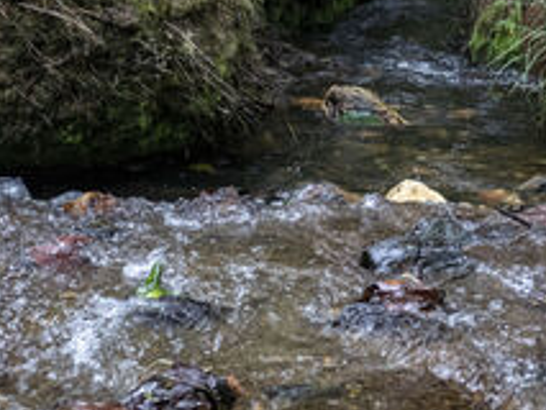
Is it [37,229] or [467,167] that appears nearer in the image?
[37,229]

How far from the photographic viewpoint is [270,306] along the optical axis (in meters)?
2.93

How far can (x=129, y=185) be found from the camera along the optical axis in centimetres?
516

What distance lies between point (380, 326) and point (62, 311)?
1008 millimetres

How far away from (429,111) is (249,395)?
484 cm

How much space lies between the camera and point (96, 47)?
15.9ft

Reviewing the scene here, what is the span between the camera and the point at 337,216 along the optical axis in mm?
4005

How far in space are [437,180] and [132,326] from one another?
284cm

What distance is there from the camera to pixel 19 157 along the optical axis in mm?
4965

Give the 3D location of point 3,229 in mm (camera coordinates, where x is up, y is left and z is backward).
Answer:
(-98, 1108, -3652)

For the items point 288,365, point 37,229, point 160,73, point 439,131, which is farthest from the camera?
point 439,131

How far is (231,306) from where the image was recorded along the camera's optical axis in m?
2.93

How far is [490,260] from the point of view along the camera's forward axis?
3.36m

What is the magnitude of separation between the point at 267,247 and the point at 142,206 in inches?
36.8

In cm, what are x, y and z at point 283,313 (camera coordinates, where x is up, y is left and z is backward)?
(-35, -3, -287)

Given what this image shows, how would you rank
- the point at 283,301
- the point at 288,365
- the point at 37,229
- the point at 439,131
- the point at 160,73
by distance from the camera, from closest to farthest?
the point at 288,365 < the point at 283,301 < the point at 37,229 < the point at 160,73 < the point at 439,131

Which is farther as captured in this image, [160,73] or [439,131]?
[439,131]

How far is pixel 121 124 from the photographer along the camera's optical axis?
508cm

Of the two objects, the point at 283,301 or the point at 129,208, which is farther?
the point at 129,208

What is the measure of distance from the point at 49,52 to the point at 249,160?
1.44m

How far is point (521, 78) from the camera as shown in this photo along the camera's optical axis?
284 inches

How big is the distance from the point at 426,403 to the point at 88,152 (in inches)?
129

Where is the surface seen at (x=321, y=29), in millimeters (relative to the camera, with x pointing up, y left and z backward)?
(2085, -581, -10357)
